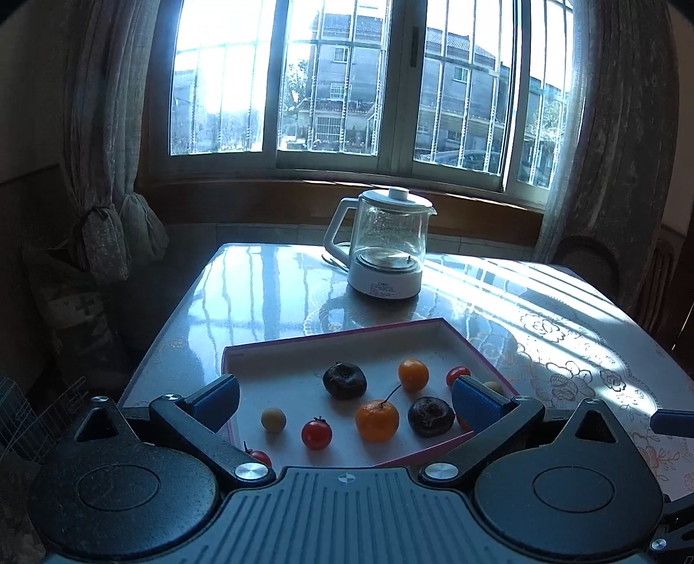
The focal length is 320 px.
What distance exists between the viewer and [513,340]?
1.552ft

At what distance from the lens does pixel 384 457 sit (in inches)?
10.97

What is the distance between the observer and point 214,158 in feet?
3.402

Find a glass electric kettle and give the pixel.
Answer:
(384,245)

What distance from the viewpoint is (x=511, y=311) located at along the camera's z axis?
0.555 metres

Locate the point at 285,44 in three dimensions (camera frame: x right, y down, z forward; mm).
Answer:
(-220, -915, 875)

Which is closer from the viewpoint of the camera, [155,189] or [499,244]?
[155,189]

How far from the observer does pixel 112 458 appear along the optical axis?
0.053 metres

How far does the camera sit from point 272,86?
935mm

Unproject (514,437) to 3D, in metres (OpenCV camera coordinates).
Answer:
(0.042, 0.034, 0.068)

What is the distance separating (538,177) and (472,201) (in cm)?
41.4

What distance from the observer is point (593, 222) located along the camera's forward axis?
3.559 feet

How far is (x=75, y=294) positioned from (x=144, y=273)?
1.071 ft

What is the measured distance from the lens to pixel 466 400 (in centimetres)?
12.2

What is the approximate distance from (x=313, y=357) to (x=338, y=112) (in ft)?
3.391

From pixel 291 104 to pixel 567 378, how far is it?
1182 millimetres

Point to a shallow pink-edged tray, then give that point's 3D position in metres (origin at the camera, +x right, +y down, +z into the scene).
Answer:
(303, 339), at (-0.053, 0.047, 0.387)

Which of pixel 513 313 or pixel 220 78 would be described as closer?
pixel 513 313

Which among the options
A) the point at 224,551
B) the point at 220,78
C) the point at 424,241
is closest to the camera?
the point at 224,551
